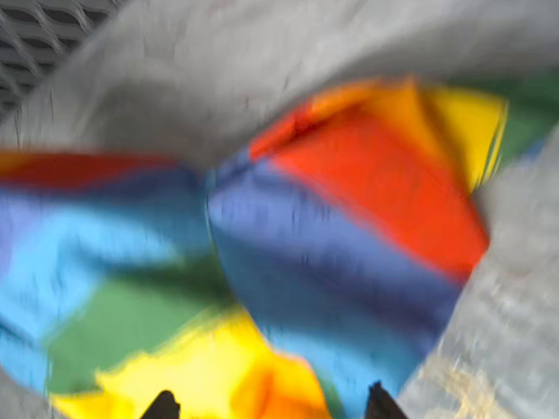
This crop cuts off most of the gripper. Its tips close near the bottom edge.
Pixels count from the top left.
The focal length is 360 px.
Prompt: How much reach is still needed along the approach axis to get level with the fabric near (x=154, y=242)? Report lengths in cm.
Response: approx. 14.1 centimeters

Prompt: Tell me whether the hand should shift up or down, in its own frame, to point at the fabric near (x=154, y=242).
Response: down

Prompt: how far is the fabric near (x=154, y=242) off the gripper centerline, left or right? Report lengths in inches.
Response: 3.0 inches to the left

